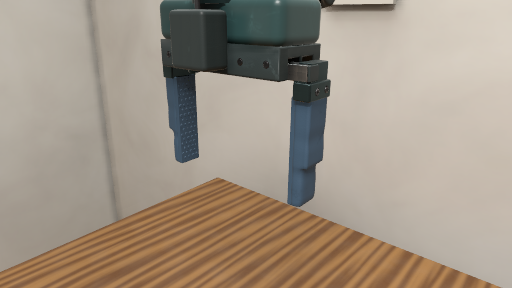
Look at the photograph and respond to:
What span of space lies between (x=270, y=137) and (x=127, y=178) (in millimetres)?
979

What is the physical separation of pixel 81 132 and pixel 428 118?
1526 millimetres

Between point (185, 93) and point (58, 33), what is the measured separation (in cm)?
154.8

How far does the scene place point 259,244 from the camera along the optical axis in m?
0.84

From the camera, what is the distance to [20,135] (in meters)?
1.53

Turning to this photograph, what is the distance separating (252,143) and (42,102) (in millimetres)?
1002

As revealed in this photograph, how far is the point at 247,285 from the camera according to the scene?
0.71 metres

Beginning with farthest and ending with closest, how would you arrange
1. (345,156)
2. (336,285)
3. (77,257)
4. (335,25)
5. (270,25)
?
(345,156)
(335,25)
(77,257)
(336,285)
(270,25)

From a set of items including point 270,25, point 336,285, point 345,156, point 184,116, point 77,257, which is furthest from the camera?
point 345,156

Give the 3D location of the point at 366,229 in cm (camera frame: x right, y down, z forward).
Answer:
(30.6, 23.6, 100.3)

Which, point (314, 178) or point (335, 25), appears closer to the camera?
point (314, 178)

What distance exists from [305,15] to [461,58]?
2.227 feet

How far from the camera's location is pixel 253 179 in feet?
4.07

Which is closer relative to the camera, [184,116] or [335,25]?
[184,116]

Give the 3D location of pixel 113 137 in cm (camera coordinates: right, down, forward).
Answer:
(-70.8, -3.2, 180.2)

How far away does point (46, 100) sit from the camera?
1.58 metres

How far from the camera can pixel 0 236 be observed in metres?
1.56

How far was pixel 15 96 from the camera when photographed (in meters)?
1.49

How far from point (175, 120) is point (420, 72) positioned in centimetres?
68.5

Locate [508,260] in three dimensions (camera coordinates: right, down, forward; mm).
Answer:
(552, 255, 793)

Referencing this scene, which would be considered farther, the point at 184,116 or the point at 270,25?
the point at 184,116

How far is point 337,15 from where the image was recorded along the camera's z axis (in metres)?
0.91

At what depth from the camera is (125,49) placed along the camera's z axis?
1.54 m
